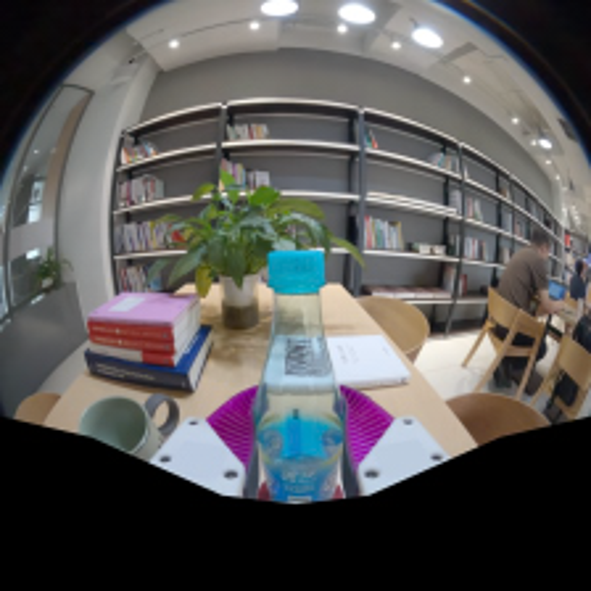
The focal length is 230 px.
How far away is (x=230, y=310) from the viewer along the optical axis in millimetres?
537

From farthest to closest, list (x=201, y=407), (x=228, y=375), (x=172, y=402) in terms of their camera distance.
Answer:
1. (x=228, y=375)
2. (x=201, y=407)
3. (x=172, y=402)

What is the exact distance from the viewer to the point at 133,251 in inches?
64.92

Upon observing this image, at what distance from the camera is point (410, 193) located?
181.1cm

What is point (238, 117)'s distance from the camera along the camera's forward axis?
1543 mm

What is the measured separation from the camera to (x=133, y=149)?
1.38 metres

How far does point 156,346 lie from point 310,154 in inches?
75.61

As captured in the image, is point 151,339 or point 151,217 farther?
point 151,217

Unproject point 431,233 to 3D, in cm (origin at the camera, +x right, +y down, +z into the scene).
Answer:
(132.7, -60.3, 193.4)

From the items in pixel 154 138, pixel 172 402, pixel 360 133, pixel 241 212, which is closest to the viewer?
pixel 172 402

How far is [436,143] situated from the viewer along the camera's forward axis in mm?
1657

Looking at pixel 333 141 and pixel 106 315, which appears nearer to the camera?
pixel 106 315

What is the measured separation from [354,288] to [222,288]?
1465mm

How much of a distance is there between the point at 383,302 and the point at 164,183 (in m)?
2.03

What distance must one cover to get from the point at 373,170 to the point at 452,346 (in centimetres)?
178.3

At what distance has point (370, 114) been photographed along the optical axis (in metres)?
1.41

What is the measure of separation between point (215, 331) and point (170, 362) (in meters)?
0.23

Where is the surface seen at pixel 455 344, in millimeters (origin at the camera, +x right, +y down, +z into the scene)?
(1546, 484, 1817)

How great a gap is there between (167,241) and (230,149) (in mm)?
914

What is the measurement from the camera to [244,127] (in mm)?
1456

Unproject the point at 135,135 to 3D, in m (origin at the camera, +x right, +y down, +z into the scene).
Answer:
(-1.608, -1.590, 1.399)

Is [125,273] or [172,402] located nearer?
[172,402]

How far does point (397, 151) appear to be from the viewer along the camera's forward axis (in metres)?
1.70
